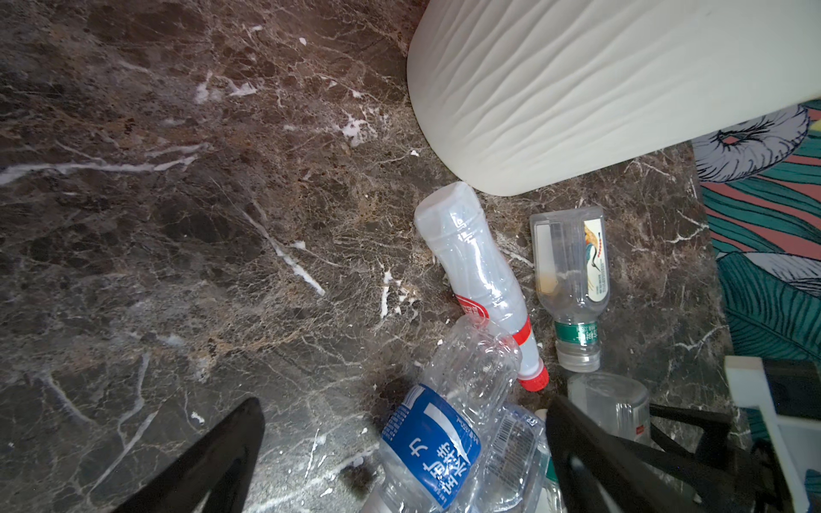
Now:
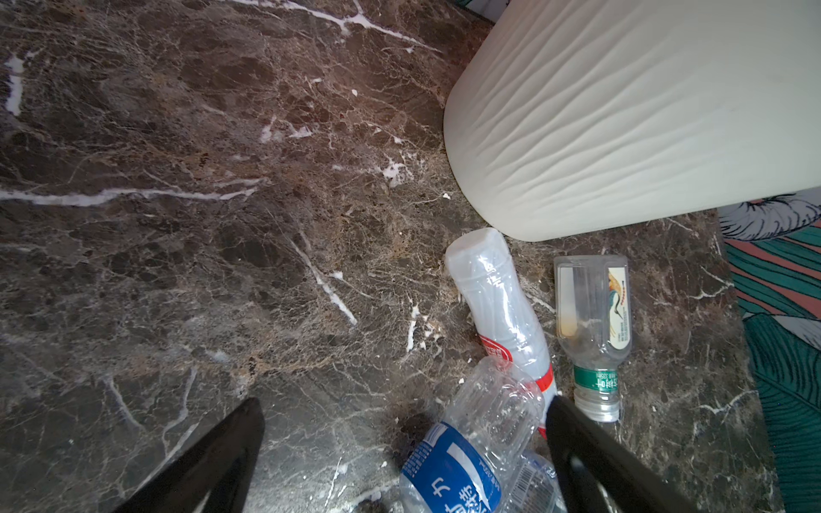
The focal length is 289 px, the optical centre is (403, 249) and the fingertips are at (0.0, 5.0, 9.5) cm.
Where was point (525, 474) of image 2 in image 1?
[506, 425]
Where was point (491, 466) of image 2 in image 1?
[469, 421]
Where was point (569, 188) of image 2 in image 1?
[539, 130]
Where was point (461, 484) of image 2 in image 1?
[439, 442]
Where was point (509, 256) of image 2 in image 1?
[481, 210]
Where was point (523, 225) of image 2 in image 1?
[495, 177]
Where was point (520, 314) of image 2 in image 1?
[494, 270]
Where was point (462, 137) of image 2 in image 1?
[426, 86]
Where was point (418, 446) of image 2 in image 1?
[397, 410]
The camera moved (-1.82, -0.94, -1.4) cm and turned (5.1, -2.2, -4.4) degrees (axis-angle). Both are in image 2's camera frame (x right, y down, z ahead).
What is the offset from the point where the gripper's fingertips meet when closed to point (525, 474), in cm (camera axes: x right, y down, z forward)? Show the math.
In image 1: (506, 425)
Lens distortion: small
Without the rotation = (506, 425) rotated by (-5.1, 2.2, 4.4) degrees = (510, 474)
Disparity in x = 510 - 525 = -15 px
Pixels from centre = 510 - 403 = 107 px
Depth = (focal length × move right - pixels from centre × move ahead) / disparity = (289 × (-1.82) - 107 × (-1.4)) / (-15) = (-525.98 - (-149.8)) / (-15) = -376.18 / (-15) = 25.1 cm
Right of the camera ≈ 10.7 cm
Down from the camera ≈ 18.5 cm
From the fingertips = (right, down, depth) - fingertips = (10.7, 18.5, 25.1) - (0.0, 5.0, 9.5) = (10.7, 13.5, 15.6) cm
Between the fingers? no
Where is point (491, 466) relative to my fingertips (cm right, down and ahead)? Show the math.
In image 1: (469, 421)
Lens distortion: small
Without the rotation = (469, 421) rotated by (-5.1, 2.2, 4.4) degrees = (470, 465)
Disparity in x = 470 - 491 = -21 px
Pixels from centre = 470 - 403 = 67 px
Depth = (focal length × move right - pixels from centre × move ahead) / disparity = (289 × (-1.82) - 67 × (-1.4)) / (-21) = (-525.98 - (-93.8)) / (-21) = -432.18 / (-21) = 20.6 cm
Right of the camera ≈ 6.4 cm
Down from the camera ≈ 14.6 cm
From the fingertips = (right, down, depth) - fingertips = (6.4, 14.6, 20.6) - (0.0, 5.0, 9.5) = (6.4, 9.6, 11.1) cm
Between the fingers? no
